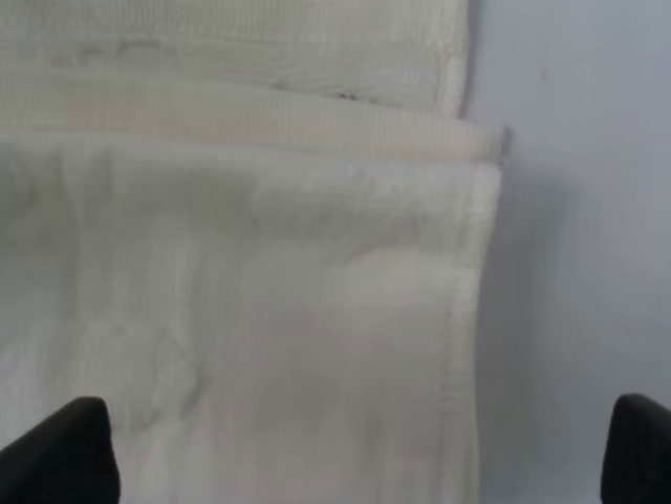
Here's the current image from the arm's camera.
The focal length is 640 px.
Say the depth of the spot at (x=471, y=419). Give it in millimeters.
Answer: 170 mm
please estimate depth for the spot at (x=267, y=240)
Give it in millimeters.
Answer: 168 mm
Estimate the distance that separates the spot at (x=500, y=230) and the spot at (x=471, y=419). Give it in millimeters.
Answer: 51 mm
